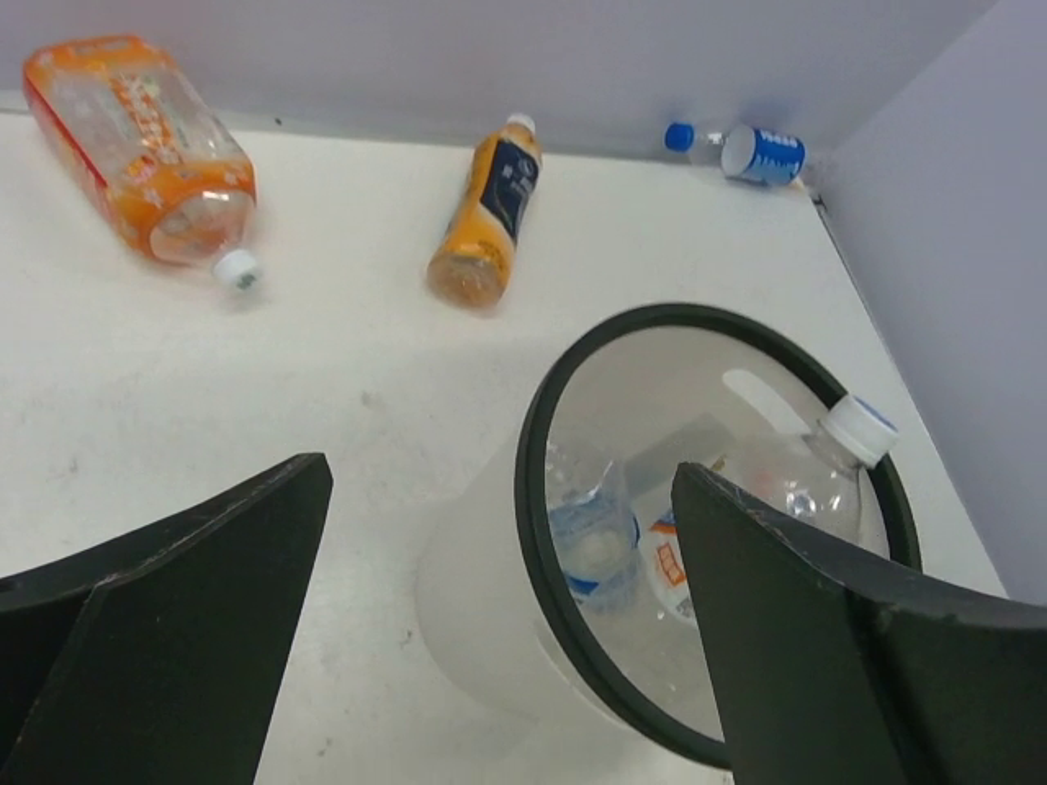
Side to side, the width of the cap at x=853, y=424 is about 2.1 centimeters.
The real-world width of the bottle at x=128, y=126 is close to 10.2 centimeters.
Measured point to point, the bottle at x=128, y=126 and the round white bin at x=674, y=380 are 38.5 centimeters apart.
